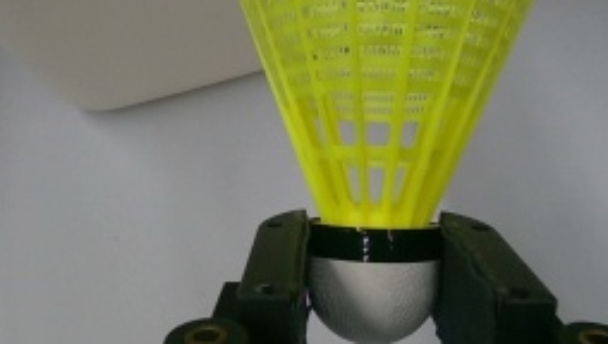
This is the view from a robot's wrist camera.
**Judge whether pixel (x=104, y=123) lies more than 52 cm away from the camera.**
nope

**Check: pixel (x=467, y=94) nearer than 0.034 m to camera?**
nope

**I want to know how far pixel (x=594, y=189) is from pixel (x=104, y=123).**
24.8 cm or so.

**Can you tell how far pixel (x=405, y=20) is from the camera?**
I'd say 7.4 cm.

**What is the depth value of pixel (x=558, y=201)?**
24.4 cm or so.

